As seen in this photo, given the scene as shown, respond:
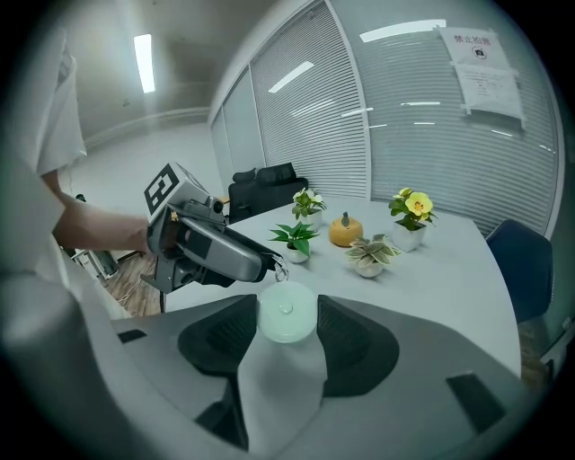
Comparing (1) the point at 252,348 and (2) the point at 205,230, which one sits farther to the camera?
(1) the point at 252,348

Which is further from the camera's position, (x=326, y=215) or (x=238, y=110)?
(x=238, y=110)

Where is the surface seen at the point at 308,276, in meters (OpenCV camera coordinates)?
(0.049, 0.103, 0.286)

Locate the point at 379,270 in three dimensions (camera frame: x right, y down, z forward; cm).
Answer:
(18.2, 8.1, 22.8)

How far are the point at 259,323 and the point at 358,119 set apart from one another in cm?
97.9

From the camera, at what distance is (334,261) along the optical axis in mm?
314

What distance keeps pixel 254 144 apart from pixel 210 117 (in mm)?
2119

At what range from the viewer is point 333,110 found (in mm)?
679

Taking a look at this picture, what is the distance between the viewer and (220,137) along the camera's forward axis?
2225 mm

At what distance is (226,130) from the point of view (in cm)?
192.8

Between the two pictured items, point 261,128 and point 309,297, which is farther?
point 261,128

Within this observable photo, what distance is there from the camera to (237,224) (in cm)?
69.3

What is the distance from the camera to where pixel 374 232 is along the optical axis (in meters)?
0.406

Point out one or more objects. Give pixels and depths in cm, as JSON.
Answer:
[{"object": "round tape measure", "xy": [287, 311], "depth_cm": 9.4}]

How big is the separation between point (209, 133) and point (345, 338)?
3992 millimetres

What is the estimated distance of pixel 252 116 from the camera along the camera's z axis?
130.6 cm

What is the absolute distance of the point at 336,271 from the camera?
0.282m

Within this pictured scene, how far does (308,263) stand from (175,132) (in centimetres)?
398.1
